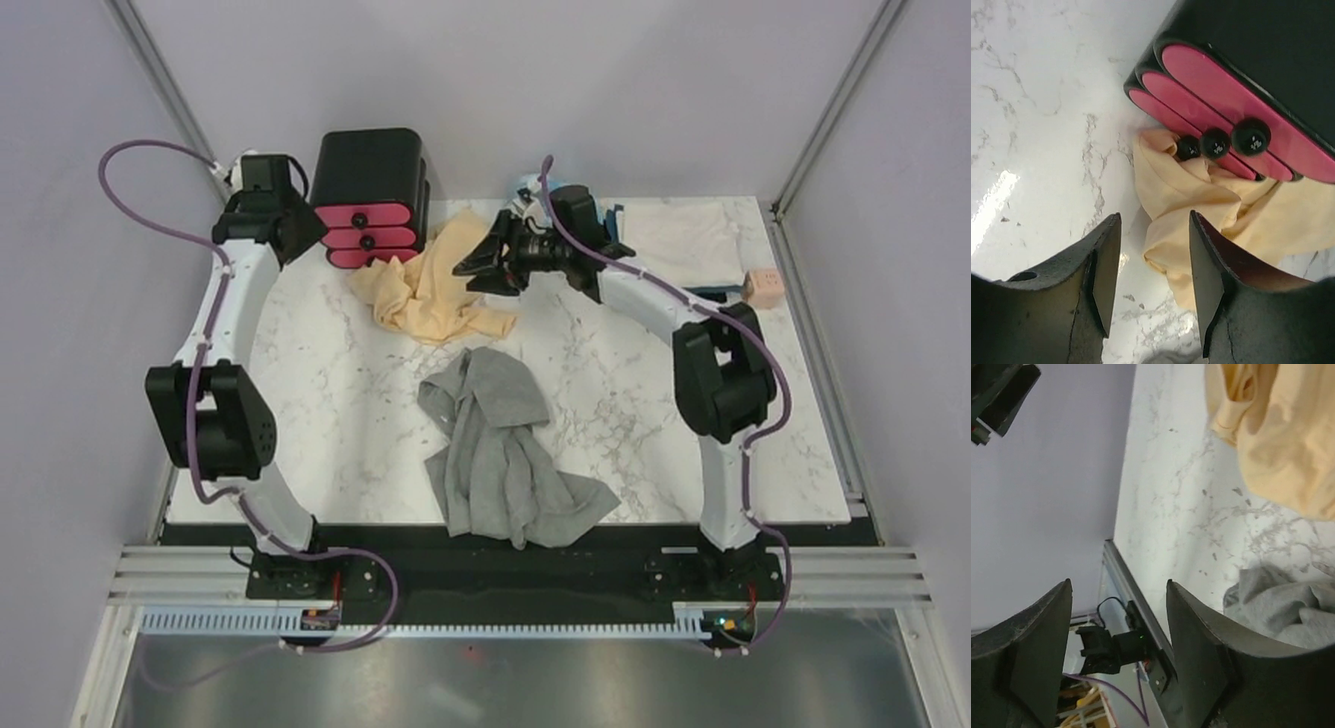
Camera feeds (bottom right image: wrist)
The side offset from the fingertips to the tan shirt located at (x=1298, y=432) works out to 132 mm right.
With the gripper as reference, the grey shirt located at (x=1290, y=607) sits to the right.
The forward offset of the tan shirt located at (x=1298, y=432) from the gripper's fingertips along the gripper's pointing direction is 122 mm.
